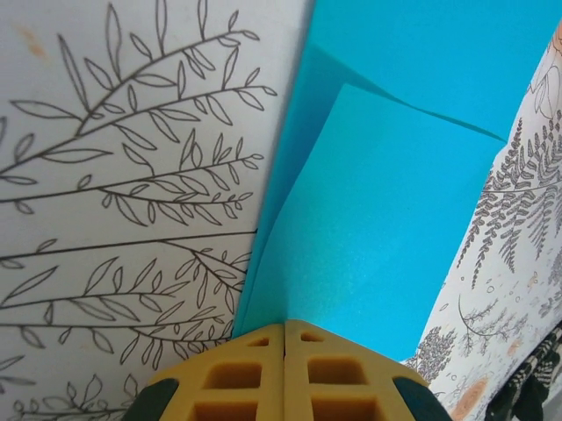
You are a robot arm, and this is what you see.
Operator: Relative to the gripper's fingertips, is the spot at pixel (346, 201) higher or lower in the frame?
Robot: higher
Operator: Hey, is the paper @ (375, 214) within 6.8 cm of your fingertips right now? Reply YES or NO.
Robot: YES
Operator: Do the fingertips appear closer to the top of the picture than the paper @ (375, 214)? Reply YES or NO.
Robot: NO
